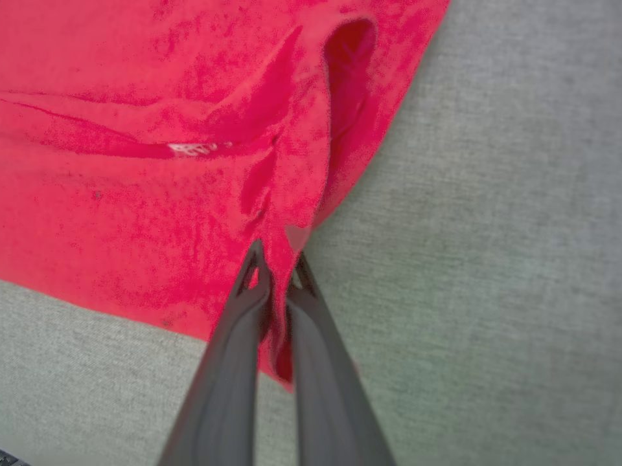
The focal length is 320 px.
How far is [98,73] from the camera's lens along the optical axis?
123 mm

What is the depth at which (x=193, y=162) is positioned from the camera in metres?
0.113

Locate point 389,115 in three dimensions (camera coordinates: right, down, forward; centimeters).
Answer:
(2.7, -4.2, 11.4)

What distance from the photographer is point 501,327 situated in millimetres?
116

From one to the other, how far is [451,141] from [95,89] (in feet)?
0.473

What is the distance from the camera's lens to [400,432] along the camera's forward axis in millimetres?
121

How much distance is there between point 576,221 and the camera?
113 mm

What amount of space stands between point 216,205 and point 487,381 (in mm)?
115

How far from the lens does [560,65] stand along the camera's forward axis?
11.3 cm

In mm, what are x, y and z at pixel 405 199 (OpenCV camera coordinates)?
(33, -12, 116)

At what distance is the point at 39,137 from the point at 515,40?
0.190 metres

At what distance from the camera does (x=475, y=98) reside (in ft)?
0.374

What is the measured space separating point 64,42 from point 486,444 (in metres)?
0.237

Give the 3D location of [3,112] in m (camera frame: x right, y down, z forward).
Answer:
(-0.138, -0.055, 0.120)

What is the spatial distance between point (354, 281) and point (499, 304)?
0.160 ft

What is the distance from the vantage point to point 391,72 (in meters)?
0.113

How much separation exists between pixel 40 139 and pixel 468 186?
174 millimetres

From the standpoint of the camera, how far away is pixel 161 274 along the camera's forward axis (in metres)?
0.121
